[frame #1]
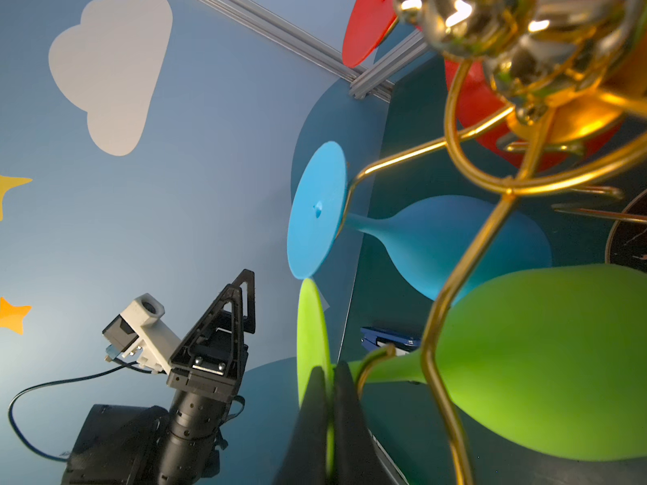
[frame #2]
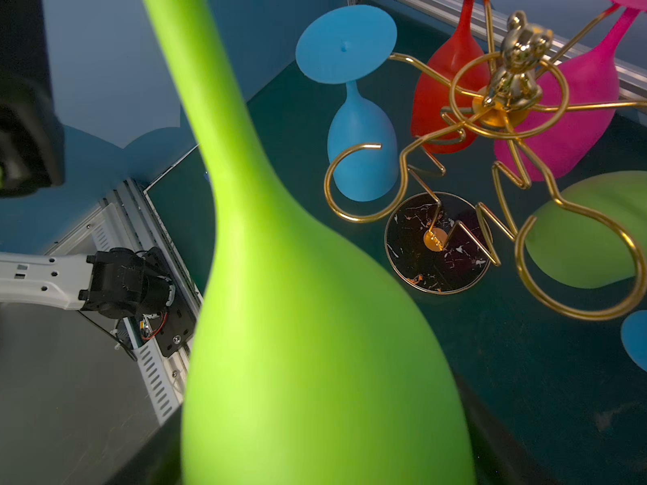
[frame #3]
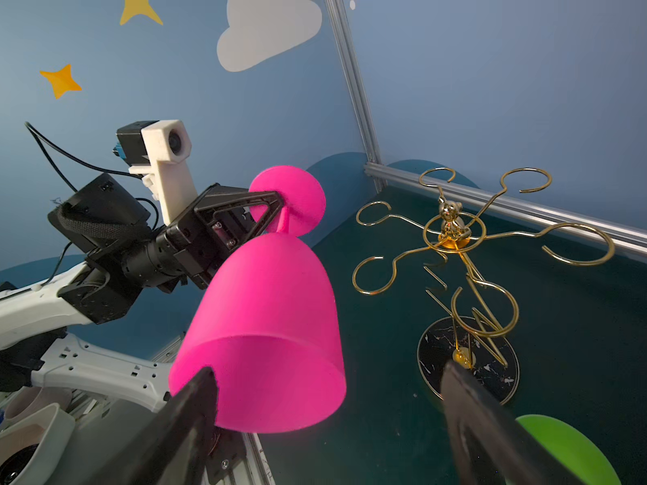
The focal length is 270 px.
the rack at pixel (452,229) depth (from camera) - 31 cm
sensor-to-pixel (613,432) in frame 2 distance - 33 cm
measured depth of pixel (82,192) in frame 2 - 62 cm
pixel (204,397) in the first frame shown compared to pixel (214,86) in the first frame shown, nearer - pixel (204,397) in the first frame shown
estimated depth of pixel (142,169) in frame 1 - 53 cm
